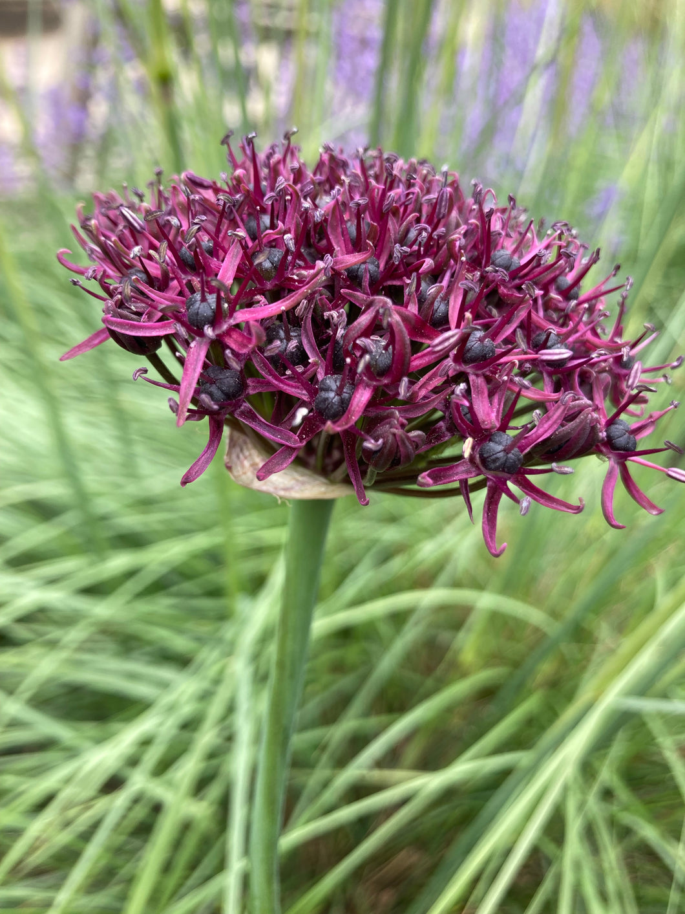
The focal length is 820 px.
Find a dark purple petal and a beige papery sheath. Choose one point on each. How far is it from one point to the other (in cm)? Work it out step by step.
Dark purple petal: pixel (191, 375), depth: about 8.5 cm
Beige papery sheath: pixel (280, 482), depth: about 10.0 cm
Offset across the image: about 1.4 cm
Depth offset = 10.0 - 8.5 = 1.5 cm
Distance = sqrt(offset across the image^2 + depth offset^2) = sqrt(1.4^2 + 1.5^2) = 2.1 cm
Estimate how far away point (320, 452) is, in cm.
9.8
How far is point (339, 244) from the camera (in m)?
0.096
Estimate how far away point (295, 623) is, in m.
0.108
